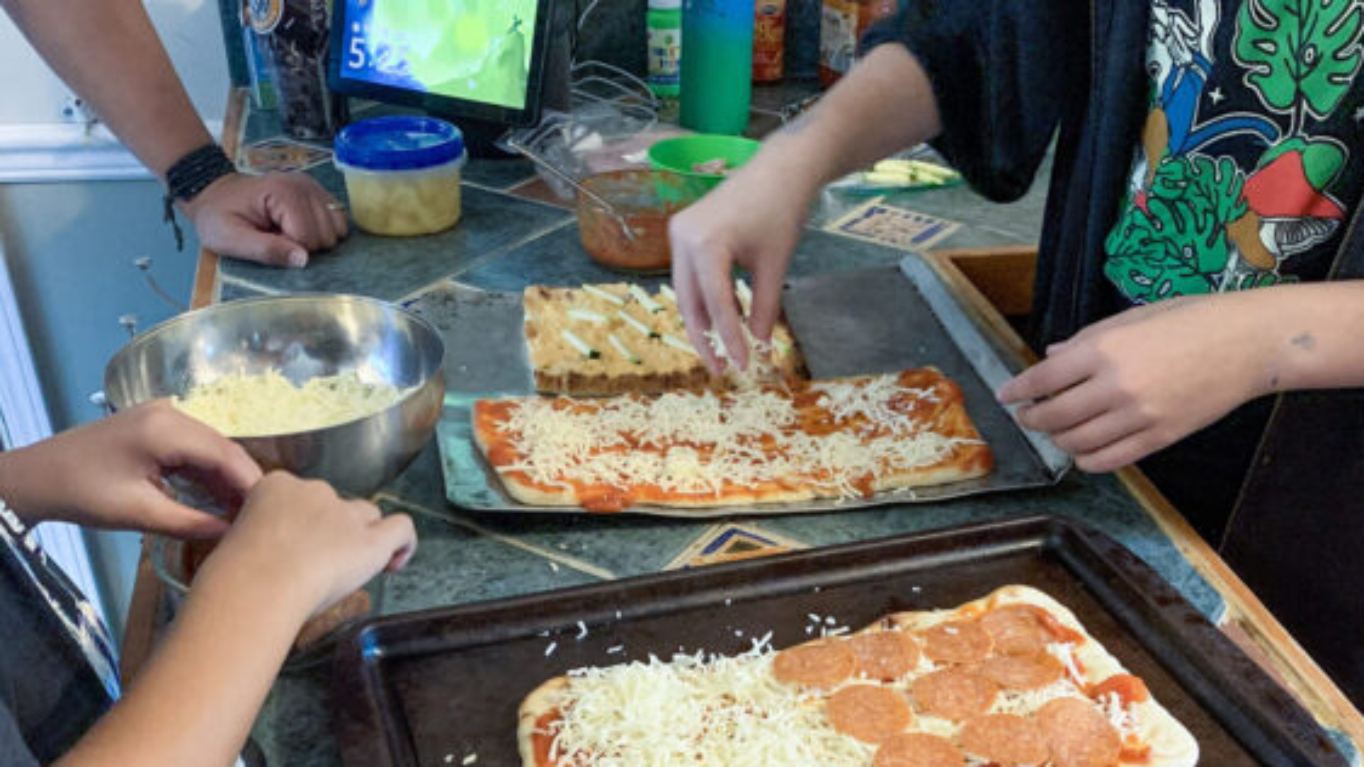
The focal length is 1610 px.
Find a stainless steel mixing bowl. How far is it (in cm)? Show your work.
Position in the image: (302, 360)
Endpoints: (124, 345), (440, 401)
Apparent size = √((440 − 124)² + (401 − 345)²) = 321 px
True size ≈ 18.3 cm
Depth = focal length × true size ÷ apparent size = 1610 × 18.3 ÷ 321 = 91.8 cm
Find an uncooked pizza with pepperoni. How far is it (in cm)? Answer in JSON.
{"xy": [826, 751], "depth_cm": 72.6}
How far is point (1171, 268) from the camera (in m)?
0.962
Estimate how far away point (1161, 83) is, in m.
0.949
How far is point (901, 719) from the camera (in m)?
0.748
